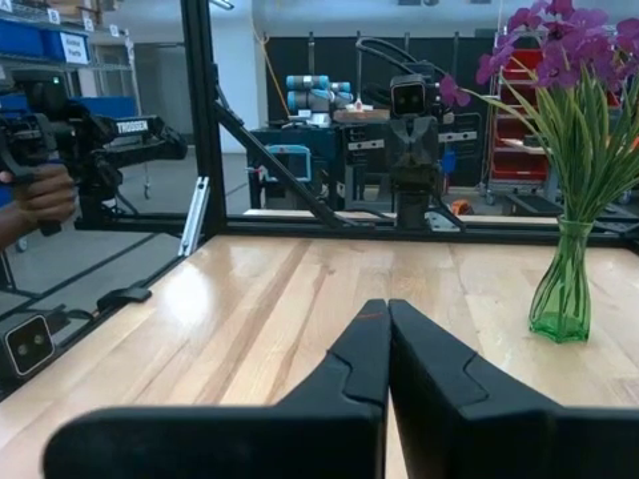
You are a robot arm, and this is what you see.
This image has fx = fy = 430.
What depth does the camera see pixel column 286, row 176 at?
=> Around 0.755m.
What depth does the camera see pixel column 284, row 281 at?
=> Around 0.601m.
What depth does the camera see pixel column 332, row 194 at?
=> Around 2.950m.
What depth does the camera see pixel column 507, row 169 at?
=> Around 4.272m.
What depth does the camera see pixel column 405, row 321 at?
=> Around 0.090m.
